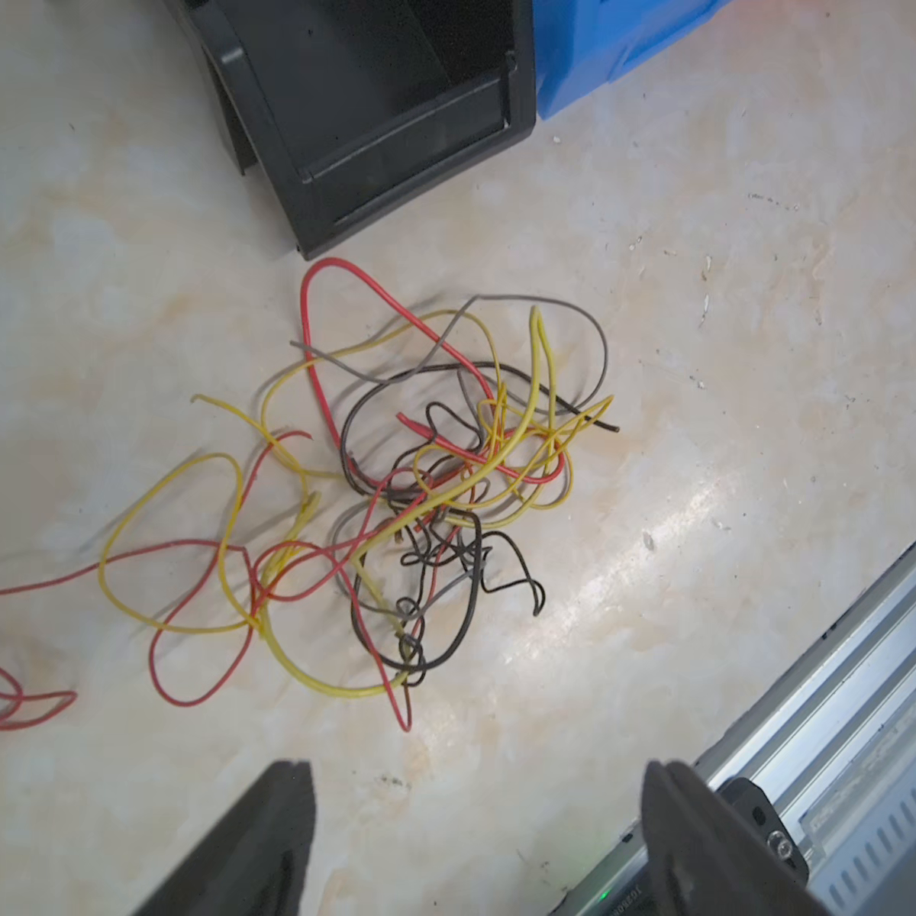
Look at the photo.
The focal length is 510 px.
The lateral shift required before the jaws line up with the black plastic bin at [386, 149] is 3.0 centimeters left.
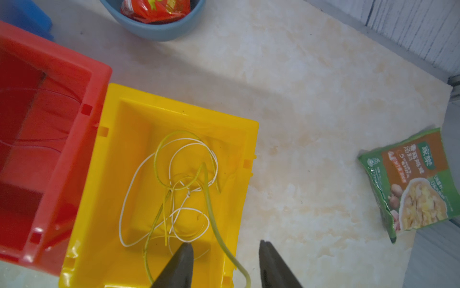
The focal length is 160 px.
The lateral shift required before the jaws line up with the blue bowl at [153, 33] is 7.6 centimeters left.
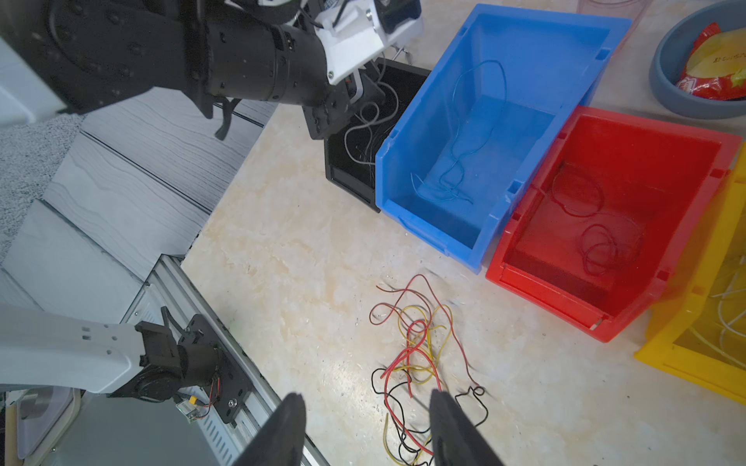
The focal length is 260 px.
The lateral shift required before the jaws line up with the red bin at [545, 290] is 17.7 centimeters right.
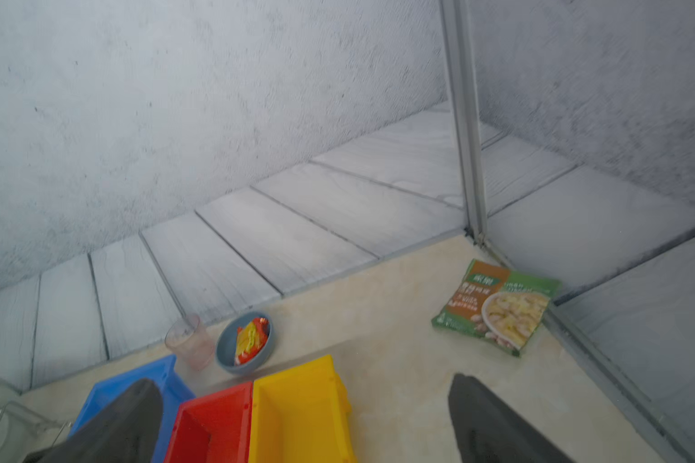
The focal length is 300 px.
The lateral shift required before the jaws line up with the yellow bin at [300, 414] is 1.1 centimeters left.
